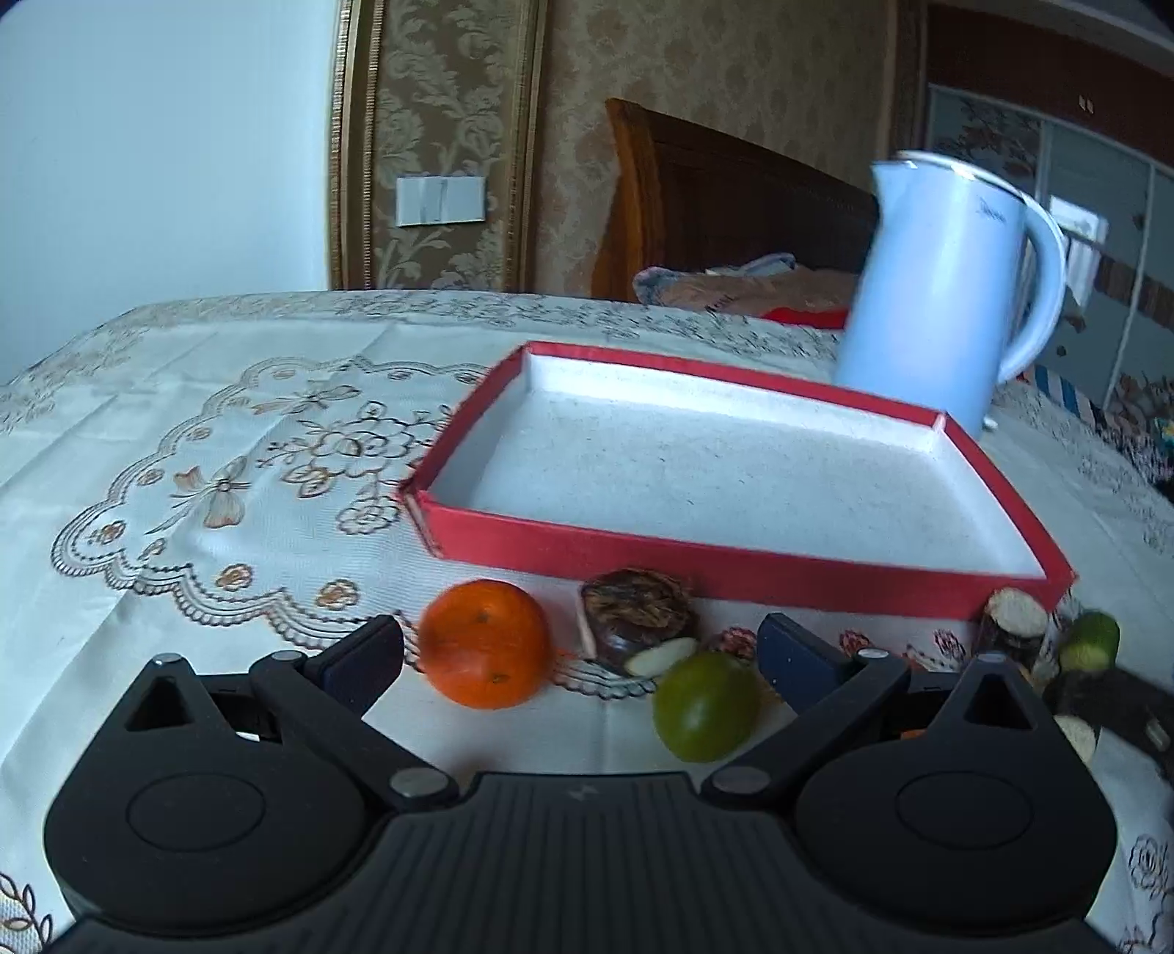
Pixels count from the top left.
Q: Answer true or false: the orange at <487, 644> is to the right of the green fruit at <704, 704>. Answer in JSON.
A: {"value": "false"}
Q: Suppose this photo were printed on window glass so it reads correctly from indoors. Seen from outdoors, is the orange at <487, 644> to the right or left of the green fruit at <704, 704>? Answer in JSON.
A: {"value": "right"}
